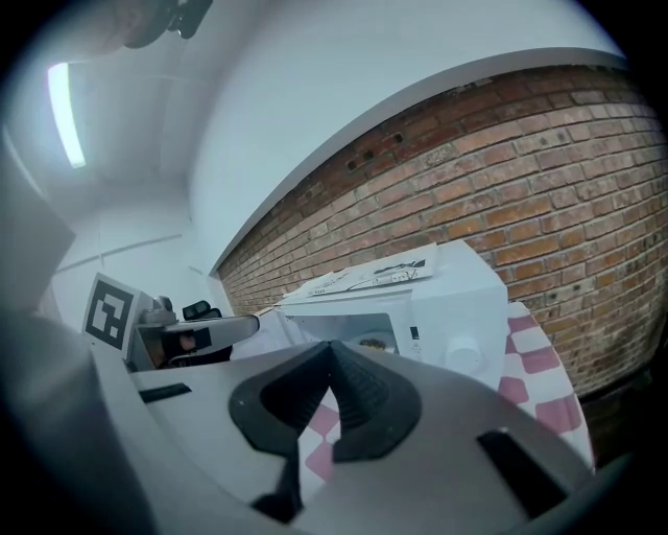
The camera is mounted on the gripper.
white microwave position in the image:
<472, 305>
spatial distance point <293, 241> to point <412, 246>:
60.0 centimetres
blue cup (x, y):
blue cup not visible
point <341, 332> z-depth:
54.0 centimetres
